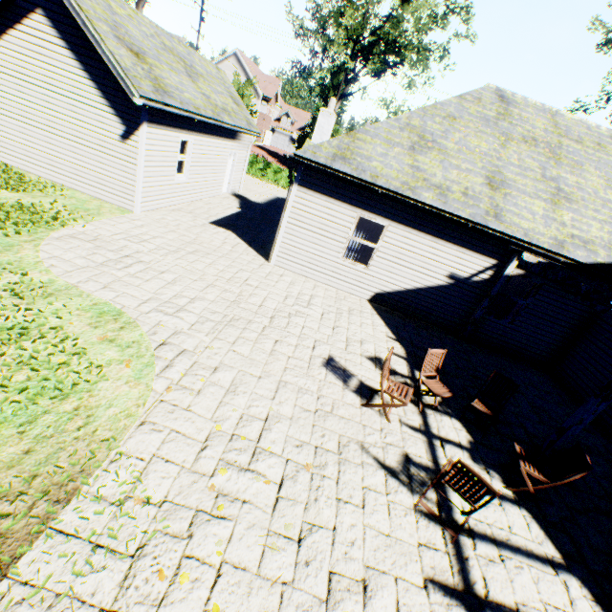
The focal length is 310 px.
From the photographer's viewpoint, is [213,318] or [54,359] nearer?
[54,359]

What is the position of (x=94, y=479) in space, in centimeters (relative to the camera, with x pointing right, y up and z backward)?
(-227, -186, -329)

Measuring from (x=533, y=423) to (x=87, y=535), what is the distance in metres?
8.52

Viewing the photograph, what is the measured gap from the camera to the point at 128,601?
8.60 feet

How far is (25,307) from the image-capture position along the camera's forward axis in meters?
5.11

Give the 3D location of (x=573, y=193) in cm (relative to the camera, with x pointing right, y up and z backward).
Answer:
(850, 357, -973)

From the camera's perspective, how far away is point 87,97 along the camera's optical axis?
908 cm

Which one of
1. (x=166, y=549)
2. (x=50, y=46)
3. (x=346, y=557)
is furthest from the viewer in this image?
(x=50, y=46)

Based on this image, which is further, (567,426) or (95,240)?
(95,240)

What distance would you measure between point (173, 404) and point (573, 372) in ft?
37.0

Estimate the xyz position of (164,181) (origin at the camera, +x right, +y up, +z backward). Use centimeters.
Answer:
(-516, 456, -1119)

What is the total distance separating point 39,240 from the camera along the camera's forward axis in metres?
7.00

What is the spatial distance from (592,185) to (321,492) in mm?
12727

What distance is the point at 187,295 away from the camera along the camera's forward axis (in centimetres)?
704

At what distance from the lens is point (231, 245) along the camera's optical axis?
35.0ft

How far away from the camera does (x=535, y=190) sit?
9500 mm

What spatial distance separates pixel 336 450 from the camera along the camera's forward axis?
4.66 meters

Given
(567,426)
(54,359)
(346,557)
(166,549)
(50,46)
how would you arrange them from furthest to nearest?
(50,46) > (567,426) > (54,359) > (346,557) > (166,549)

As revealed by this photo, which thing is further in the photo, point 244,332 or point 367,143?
point 367,143

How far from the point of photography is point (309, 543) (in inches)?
136

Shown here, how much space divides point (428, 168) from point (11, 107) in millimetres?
13021

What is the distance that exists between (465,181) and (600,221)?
14.5 feet

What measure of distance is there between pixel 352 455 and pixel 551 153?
1209 centimetres
